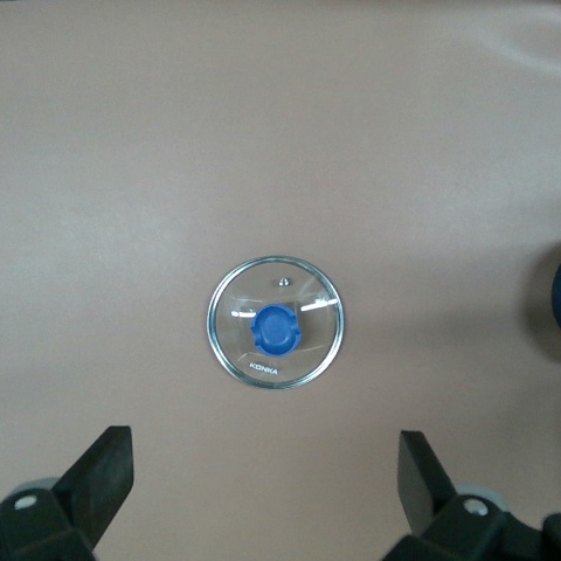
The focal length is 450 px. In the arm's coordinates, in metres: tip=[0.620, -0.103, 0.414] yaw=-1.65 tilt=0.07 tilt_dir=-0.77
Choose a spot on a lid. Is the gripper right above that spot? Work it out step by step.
Lid: at (276, 321)
Spot straight below the gripper: (272, 328)
Offset right in the picture ≈ 0.004 m
Offset up in the picture ≈ 0.007 m
Picture right, in the arm's axes = (cos(yaw), sin(yaw)) = (cos(-1.65), sin(-1.65)) = (-0.079, -0.997)
Picture up, in the arm's axes = (-sin(yaw), cos(yaw)) = (0.997, -0.079)
Move = offset right * picture right + offset up * picture up = 0.004 * (-0.079, -0.997) + 0.007 * (0.997, -0.079) = (0.007, -0.005) m
Goal = tip + move = (0.620, -0.103) + (0.007, -0.005) = (0.627, -0.108) m
Length of the move = sqrt(0.007^2 + (-0.005)^2) = 0.009 m
Lined up (within 0.02 m)? 0.009 < 0.02, so yes
